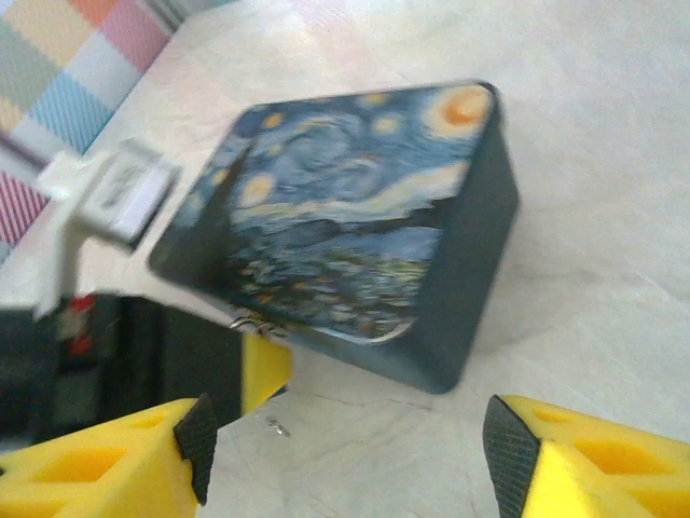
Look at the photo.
Prompt: Which has the larger depth value, the surface at 183,426 or the surface at 311,181?
Response: the surface at 311,181

Prompt: please estimate depth for the key at pixel 279,427
(in inches)
Response: approx. 9 in

Prompt: So how far away from us is the surface at 271,72 in this picture in inches?
Response: approx. 18 in

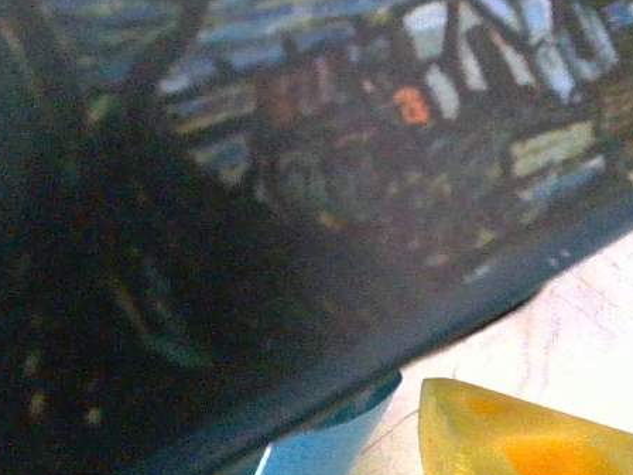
Prompt: Which has the larger depth value, the surface at 452,355 or the surface at 530,460?
Response: the surface at 452,355

Prompt: please estimate depth for the surface at 587,325
(in inches)
Response: approx. 5 in

Prompt: So how far away from us is the surface at 413,379 in this picture in inches?
Response: approx. 5 in

